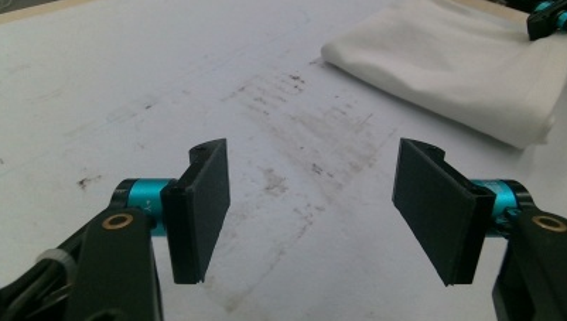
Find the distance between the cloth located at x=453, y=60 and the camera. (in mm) Approximately 293 millimetres.
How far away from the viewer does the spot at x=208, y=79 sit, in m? Somewhere near 0.266 metres.
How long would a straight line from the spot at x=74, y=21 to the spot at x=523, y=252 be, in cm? roughly 40.5 centimetres
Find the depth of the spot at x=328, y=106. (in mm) The depth is 252 millimetres.
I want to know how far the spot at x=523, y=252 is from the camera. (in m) Approximately 0.063 metres.
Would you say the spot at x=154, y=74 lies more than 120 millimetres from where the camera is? Yep.
